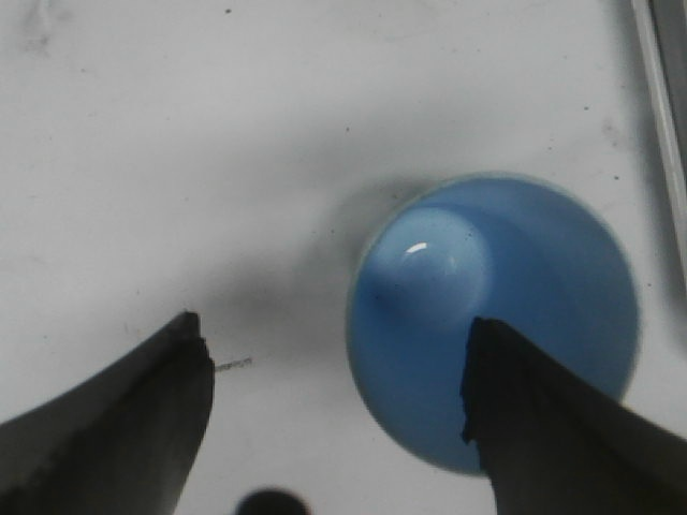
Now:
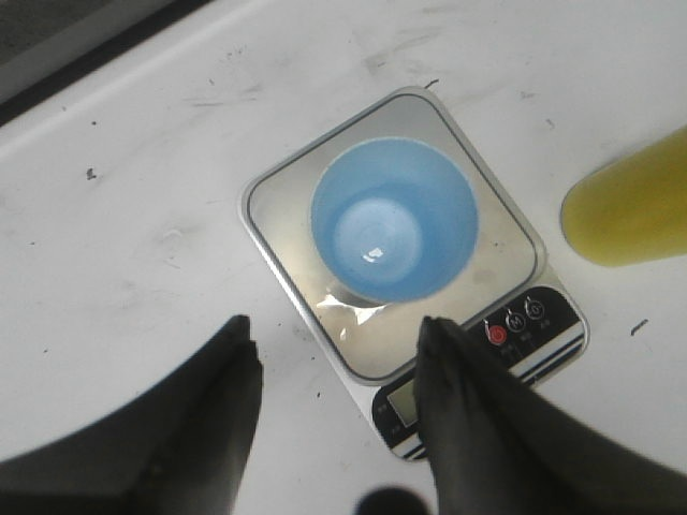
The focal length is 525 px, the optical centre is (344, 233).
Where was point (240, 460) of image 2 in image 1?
on the gripper
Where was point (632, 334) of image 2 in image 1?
out of view
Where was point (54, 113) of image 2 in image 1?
out of view
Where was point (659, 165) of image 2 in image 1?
out of view
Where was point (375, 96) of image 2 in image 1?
out of view
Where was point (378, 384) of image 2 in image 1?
out of view
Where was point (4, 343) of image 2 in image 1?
out of view
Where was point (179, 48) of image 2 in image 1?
out of view
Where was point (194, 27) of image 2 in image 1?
out of view
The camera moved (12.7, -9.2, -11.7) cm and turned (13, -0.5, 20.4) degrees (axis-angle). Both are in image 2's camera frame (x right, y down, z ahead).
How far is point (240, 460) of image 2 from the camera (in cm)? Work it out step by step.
Match in image 1: it moves with the camera, so can't triangulate
Estimated depth: about 10.9 cm
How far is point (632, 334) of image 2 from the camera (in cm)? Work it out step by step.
Match in image 1: out of view, so can't triangulate
Estimated depth: about 34.6 cm
